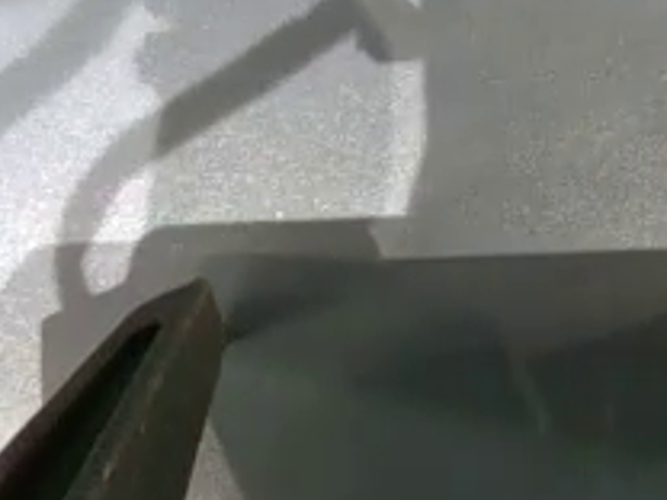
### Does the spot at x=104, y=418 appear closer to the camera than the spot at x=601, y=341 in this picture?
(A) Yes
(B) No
A

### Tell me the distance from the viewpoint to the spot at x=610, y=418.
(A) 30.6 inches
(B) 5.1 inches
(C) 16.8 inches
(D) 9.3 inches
B

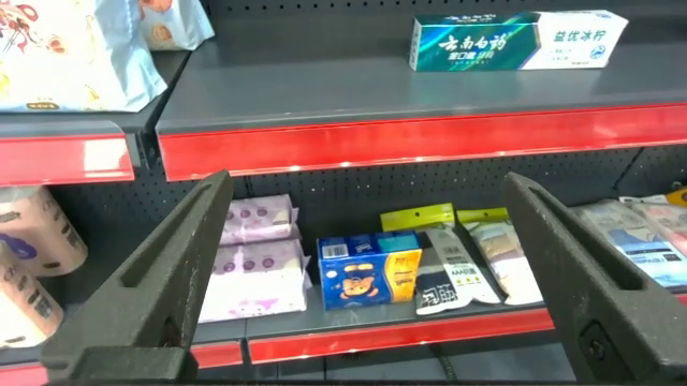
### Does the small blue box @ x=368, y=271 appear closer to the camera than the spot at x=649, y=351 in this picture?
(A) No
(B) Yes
A

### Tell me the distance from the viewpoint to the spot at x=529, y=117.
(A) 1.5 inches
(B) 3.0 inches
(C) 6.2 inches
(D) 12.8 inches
D

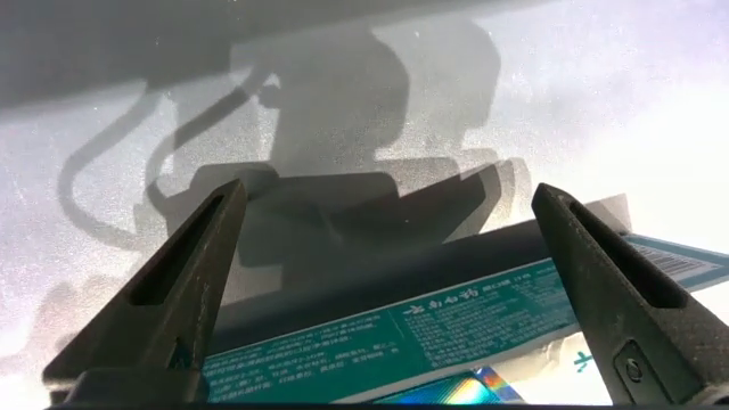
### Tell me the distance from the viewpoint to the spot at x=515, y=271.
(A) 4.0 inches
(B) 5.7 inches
B

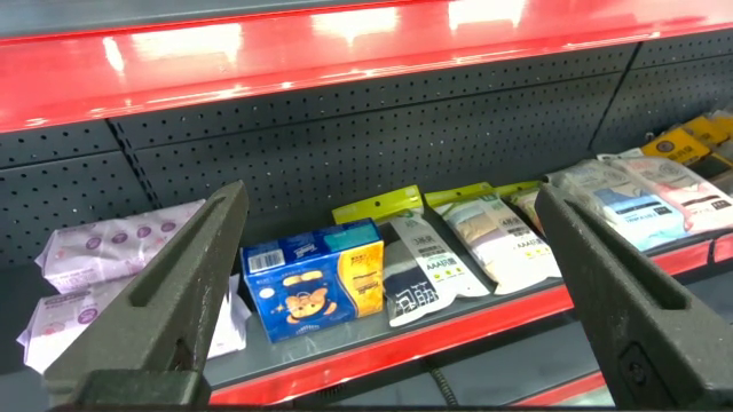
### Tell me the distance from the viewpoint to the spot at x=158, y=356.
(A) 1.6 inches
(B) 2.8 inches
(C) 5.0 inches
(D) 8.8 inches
B

